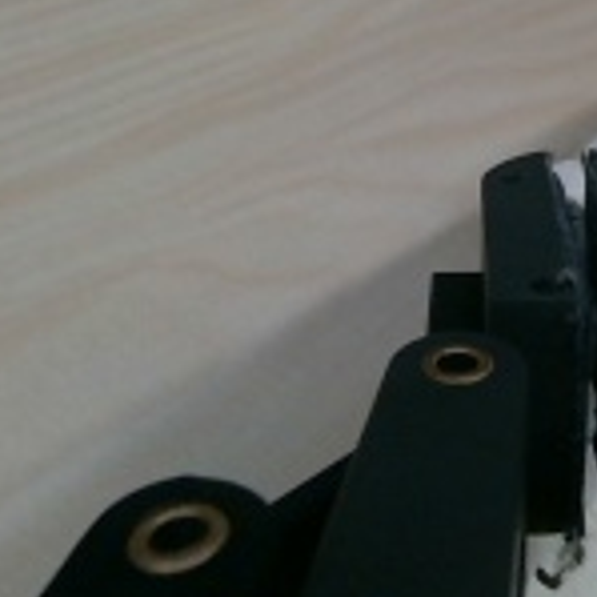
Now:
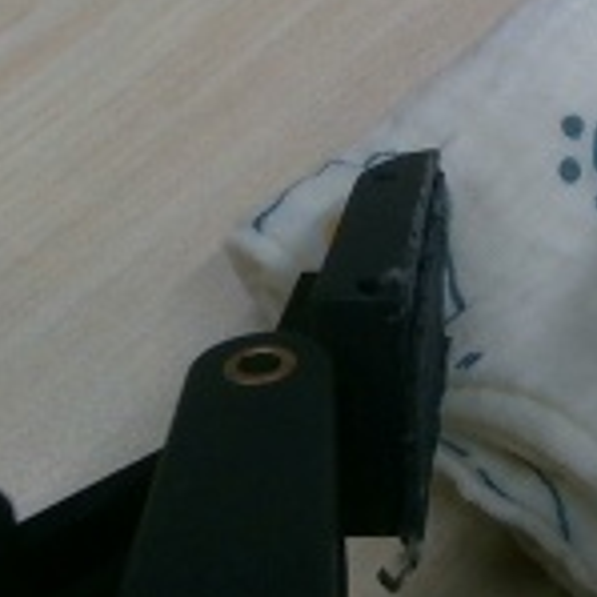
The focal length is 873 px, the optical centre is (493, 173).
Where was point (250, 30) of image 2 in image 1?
hidden
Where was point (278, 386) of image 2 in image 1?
on the gripper
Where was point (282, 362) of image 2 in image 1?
on the gripper
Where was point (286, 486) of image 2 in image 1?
on the gripper
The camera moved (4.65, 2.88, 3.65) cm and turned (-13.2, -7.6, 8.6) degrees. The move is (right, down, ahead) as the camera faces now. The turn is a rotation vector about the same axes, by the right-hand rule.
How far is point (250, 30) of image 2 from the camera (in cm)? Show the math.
In image 1: hidden, so can't triangulate
Depth: about 14.0 cm
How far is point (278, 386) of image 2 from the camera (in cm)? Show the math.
In image 1: it moves with the camera, so can't triangulate
Depth: about 6.5 cm
